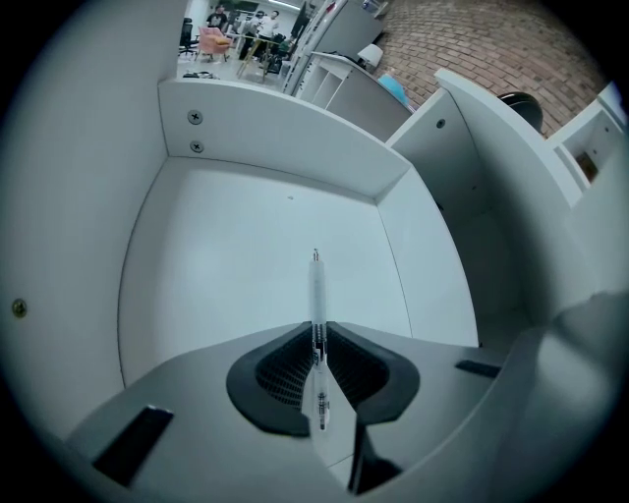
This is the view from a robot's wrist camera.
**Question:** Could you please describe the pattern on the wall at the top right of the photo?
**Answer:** The wall has a pattern of brownish bricks laid in rows.

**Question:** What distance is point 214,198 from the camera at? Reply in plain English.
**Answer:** That's 11.7 centimeters.

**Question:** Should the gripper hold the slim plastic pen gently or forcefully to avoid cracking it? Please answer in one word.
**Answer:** Gently

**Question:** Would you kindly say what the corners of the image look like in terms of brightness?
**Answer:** Dark, with heavy vignetting

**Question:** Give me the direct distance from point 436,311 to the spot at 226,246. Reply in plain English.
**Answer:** My estimate is 22.4 centimeters.

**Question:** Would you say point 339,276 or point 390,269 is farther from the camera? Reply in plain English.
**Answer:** Point 390,269 lies farther out.

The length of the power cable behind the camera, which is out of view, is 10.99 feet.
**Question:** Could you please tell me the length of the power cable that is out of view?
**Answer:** 10.99 feet

